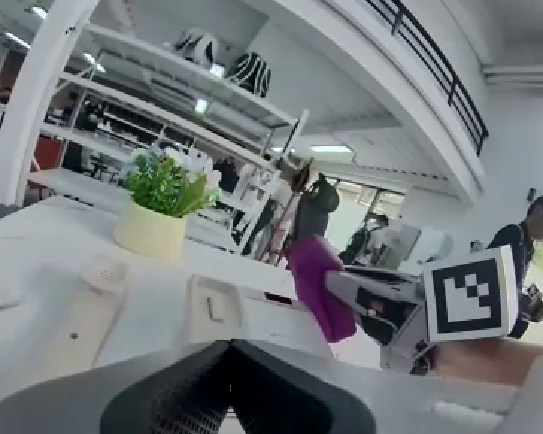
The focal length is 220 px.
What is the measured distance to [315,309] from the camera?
281 millimetres

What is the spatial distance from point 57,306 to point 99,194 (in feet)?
6.401

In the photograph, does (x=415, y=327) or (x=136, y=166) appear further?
(x=136, y=166)

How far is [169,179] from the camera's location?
0.331 metres

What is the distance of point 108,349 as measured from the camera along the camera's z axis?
14.4cm

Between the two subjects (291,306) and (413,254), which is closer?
(291,306)

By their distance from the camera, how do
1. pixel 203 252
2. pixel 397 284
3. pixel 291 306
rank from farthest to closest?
pixel 203 252 → pixel 291 306 → pixel 397 284

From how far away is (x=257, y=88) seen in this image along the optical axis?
5.541ft

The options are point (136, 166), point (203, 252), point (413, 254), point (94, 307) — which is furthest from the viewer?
point (413, 254)

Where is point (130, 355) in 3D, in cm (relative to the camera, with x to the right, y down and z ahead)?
(-12.0, 12.4, 15.3)

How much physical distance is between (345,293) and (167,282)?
0.784 ft

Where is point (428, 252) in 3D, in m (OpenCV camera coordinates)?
(2.369, 0.507, 3.125)

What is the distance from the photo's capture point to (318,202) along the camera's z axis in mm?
1159

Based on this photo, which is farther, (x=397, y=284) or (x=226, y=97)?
(x=226, y=97)

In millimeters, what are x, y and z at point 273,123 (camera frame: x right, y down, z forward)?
(38, -874, 2033)

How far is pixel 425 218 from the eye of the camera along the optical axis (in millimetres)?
3602

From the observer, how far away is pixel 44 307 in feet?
0.439

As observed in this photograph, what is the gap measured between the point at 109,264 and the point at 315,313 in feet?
0.832

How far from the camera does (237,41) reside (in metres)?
2.440

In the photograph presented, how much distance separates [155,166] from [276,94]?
369.2 centimetres

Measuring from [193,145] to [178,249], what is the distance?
223.53 inches

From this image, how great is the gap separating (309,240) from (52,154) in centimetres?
255.7

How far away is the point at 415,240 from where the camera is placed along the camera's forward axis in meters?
3.299
